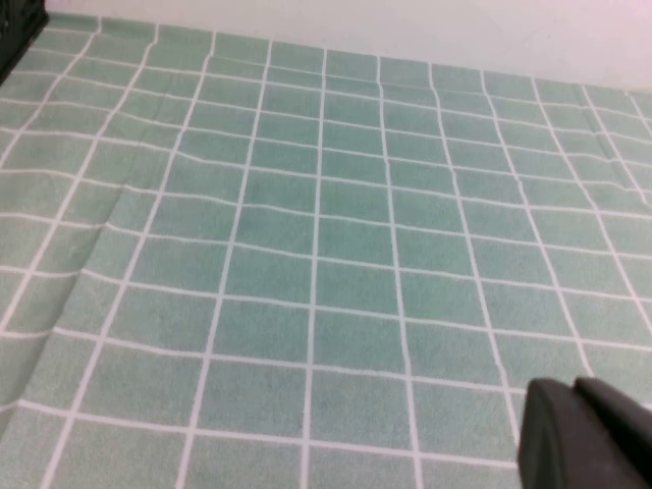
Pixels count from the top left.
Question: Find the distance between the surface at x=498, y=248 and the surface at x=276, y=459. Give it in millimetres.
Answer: 196 mm

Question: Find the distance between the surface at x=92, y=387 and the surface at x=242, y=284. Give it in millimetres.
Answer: 90 mm

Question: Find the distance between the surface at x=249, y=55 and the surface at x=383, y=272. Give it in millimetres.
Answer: 250 mm

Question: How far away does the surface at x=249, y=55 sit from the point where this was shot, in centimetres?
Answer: 50 cm

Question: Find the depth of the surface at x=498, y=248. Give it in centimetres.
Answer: 37 cm

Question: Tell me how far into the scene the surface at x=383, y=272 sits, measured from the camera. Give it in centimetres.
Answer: 34 cm

